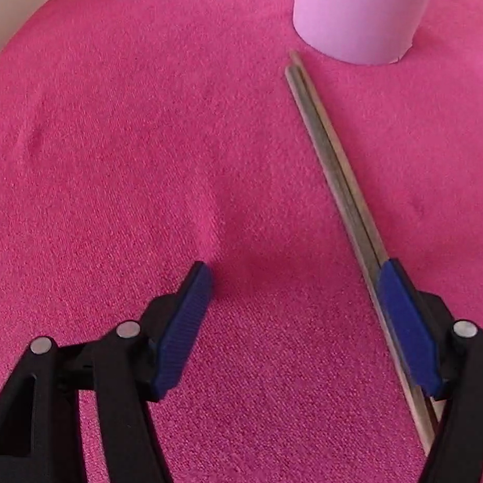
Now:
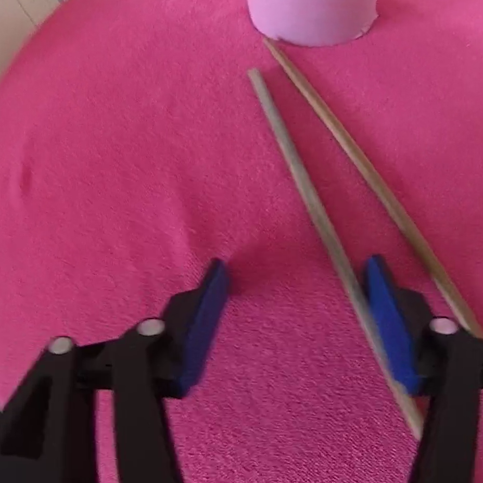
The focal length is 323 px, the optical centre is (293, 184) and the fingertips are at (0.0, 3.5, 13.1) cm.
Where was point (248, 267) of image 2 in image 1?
[275, 266]
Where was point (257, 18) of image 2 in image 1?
[300, 25]
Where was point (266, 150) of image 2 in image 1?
[302, 154]
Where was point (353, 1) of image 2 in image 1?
[398, 29]
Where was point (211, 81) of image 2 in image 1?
[250, 77]
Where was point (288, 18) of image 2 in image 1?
[332, 32]
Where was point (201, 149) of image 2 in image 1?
[237, 143]
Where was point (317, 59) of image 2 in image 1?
[355, 76]
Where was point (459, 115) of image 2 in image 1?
[476, 151]
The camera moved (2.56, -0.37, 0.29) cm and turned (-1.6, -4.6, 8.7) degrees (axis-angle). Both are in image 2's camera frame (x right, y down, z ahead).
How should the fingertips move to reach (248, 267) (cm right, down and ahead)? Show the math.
Same point in image 1: (275, 266)
Lens distortion: small
With the camera's turn undone = (275, 266) rotated by (1.6, 4.6, -8.7) degrees = (313, 256)
Parallax in x = 313 - 248 = 65 px
Pixels from centre = 313 - 293 = 20 px
Depth = (focal length * move right - pixels from centre * move ahead) / parallax = (323 * 2.56 - 20 * 0.29) / 65 = (826.88 - 5.8) / 65 = 821.08 / 65 = 12.6 cm
Right of the camera ≈ -1.8 cm
Down from the camera ≈ 3.4 cm
From the fingertips = (right, down, depth) - fingertips = (-1.8, 3.4, 12.6) - (0.0, 3.5, 13.1) = (-1.8, -0.1, -0.5) cm
Is that point where the fingertips would close? yes
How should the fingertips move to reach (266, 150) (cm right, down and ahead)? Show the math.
Same point in image 1: (302, 154)
Lens distortion: small
With the camera's turn undone = (302, 154) rotated by (1.6, 4.6, -8.7) degrees = (323, 142)
Parallax in x = 323 - 266 = 57 px
Pixels from centre = 323 - 293 = 30 px
Depth = (focal length * move right - pixels from centre * move ahead) / parallax = (323 * 2.56 - 30 * 0.29) / 57 = (826.88 - 8.7) / 57 = 818.18 / 57 = 14.4 cm
Right of the camera = (x - centre x) * depth / focal length = (266 - 293) * 14.4 / 323 = -1.2 cm
Down from the camera = (y - centre y) * depth / focal length = (150 - 184) * 14.4 / 323 = -1.5 cm
From the fingertips = (right, down, depth) - fingertips = (-1.2, -1.5, 14.4) - (0.0, 3.5, 13.1) = (-1.2, -5.0, 1.3) cm
Is that point where the fingertips would close? no
